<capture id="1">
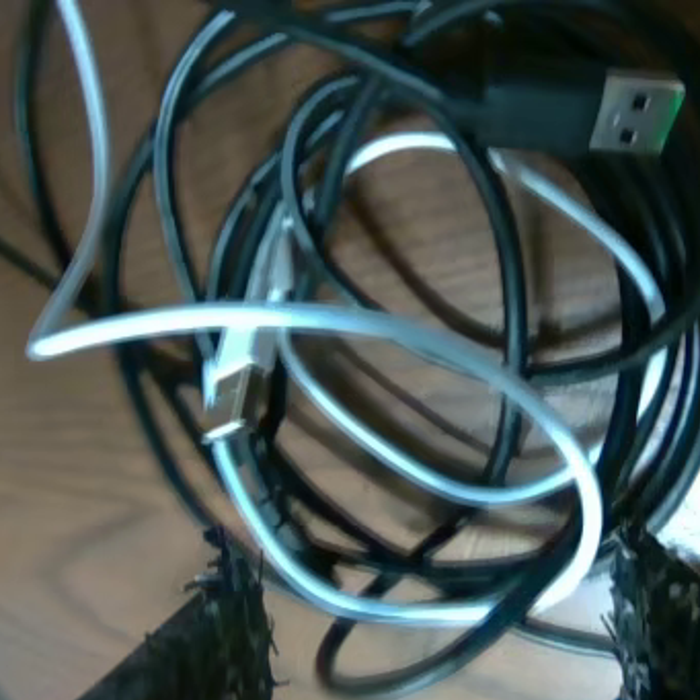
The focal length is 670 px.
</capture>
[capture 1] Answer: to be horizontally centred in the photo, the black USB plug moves left.
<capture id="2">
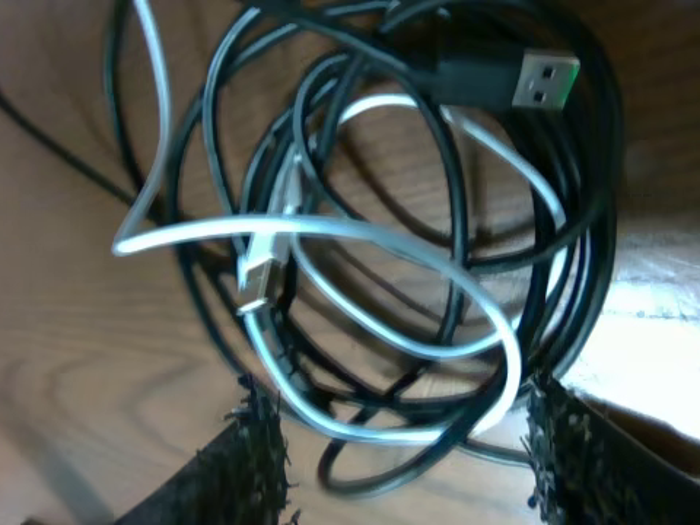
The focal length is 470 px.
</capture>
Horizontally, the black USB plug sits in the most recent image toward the right.
